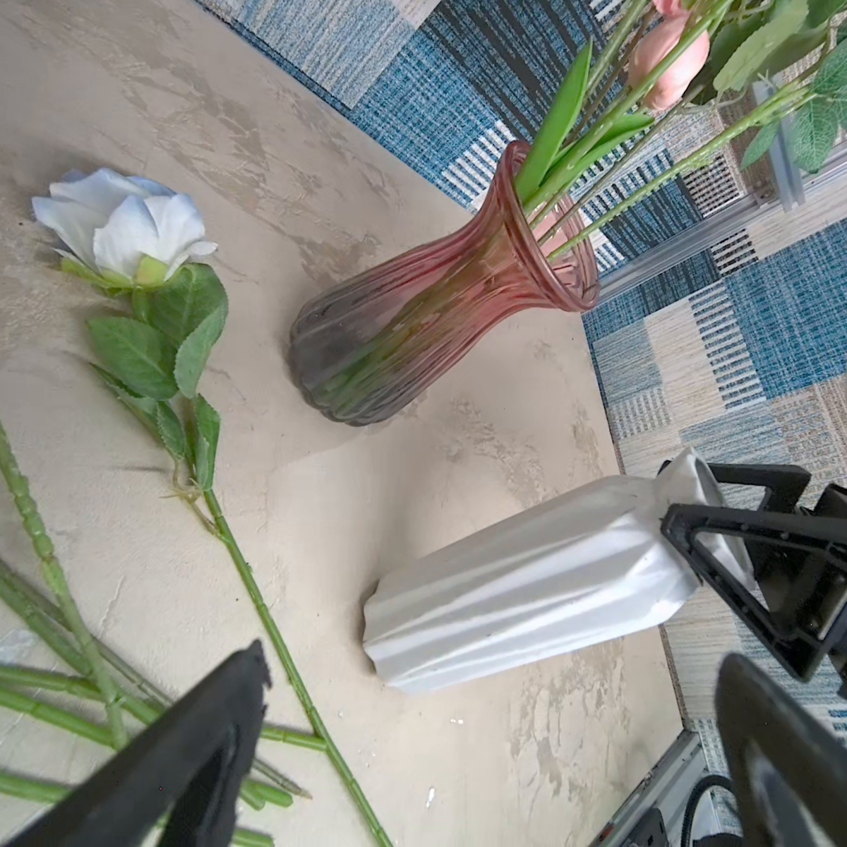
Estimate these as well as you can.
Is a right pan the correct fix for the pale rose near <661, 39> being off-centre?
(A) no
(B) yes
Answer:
(B)
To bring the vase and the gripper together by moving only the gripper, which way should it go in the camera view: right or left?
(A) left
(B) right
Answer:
(A)
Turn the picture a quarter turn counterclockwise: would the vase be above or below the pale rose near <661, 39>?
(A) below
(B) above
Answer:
(A)
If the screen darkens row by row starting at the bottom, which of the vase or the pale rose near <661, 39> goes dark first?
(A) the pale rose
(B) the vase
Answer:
(B)
